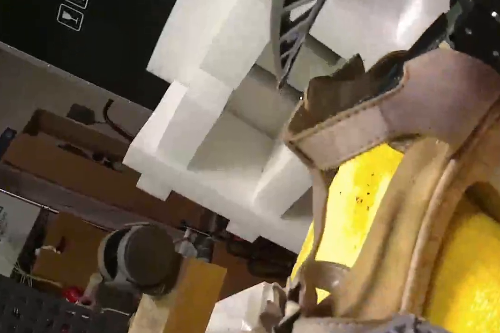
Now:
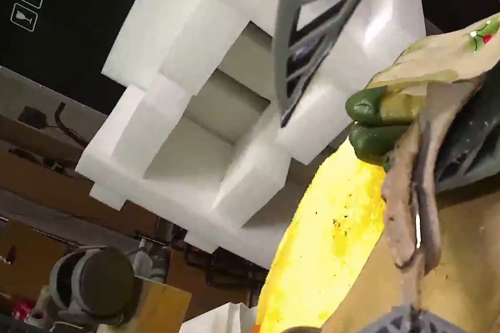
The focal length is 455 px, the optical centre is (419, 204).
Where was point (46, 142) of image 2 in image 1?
[94, 137]
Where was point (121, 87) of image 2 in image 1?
[165, 83]
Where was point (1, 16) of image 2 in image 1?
[47, 16]
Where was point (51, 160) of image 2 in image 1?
[99, 155]
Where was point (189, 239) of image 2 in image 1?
[230, 228]
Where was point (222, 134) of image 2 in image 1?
[262, 127]
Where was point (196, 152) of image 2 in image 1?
[237, 145]
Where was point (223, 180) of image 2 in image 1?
[263, 171]
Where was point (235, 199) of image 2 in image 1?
[273, 189]
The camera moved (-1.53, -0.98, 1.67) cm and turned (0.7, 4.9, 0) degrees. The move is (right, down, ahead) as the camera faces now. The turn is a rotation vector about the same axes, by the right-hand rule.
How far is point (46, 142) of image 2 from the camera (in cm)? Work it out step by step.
In image 1: (94, 137)
Lens distortion: too large to triangulate
Depth ≈ 234.6 cm
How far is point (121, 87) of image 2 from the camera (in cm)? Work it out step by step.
In image 1: (165, 83)
Lens distortion: too large to triangulate
Depth ≈ 120.7 cm
